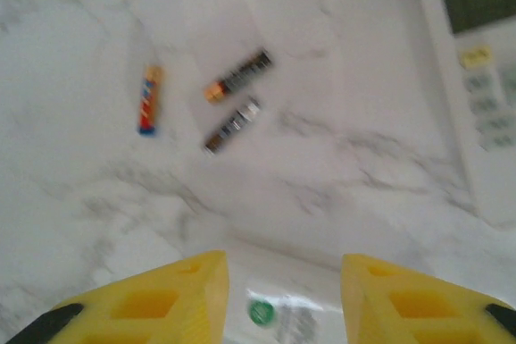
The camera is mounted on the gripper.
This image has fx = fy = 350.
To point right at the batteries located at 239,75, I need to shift 0.026 m left and 0.020 m up.
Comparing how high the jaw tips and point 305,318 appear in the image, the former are higher.
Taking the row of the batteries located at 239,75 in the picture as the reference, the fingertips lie below it.
